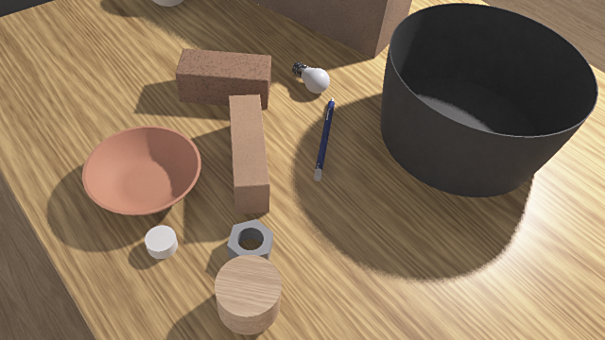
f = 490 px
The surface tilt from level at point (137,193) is 0°.
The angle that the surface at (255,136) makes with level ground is 0°.
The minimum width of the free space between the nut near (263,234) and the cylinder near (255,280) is 0.2 inches.
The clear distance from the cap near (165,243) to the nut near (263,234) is 1.9 inches.
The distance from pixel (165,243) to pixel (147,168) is 4.0 inches.
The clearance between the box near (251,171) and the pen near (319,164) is 2.0 inches.
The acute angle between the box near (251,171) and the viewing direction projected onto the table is 12°.
